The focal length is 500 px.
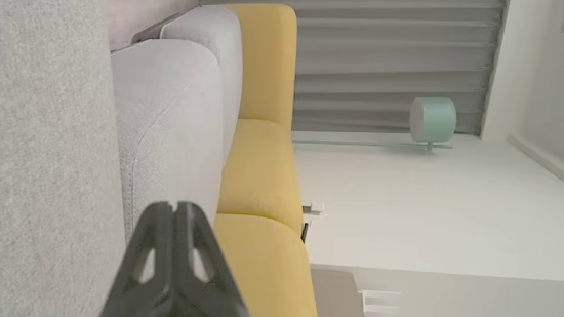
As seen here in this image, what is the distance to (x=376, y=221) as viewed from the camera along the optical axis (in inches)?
99.21

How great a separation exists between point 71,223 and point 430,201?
104.80 inches

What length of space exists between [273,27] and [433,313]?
64.62 inches

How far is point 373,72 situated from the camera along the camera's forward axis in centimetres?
377.1

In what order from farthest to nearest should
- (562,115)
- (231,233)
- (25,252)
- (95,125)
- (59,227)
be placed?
(562,115) → (231,233) → (95,125) → (59,227) → (25,252)

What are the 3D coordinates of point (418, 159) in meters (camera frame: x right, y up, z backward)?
(0.836, -0.010, -3.415)

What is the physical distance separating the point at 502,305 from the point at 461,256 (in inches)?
9.14

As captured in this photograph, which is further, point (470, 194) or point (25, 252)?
point (470, 194)

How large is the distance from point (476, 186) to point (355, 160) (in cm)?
67.7

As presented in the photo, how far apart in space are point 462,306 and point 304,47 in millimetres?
2129

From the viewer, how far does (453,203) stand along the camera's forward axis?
109.52 inches

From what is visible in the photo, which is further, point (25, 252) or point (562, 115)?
point (562, 115)

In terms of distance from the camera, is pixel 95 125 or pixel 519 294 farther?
pixel 519 294

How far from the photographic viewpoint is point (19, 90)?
21.0cm

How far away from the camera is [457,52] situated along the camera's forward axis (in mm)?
3755

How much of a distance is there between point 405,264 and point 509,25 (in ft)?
7.21

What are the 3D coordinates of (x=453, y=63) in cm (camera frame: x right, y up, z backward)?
(114.5, 65.2, -378.1)

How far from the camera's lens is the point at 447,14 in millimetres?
3663

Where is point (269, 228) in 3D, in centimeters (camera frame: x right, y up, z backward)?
(-4.7, -23.6, -172.2)

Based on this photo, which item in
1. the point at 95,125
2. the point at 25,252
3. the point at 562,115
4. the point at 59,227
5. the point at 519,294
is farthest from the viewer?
the point at 562,115

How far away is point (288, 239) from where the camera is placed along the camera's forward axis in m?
1.68

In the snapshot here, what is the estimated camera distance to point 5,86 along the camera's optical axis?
19.7cm

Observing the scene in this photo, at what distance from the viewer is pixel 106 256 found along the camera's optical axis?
0.35 meters
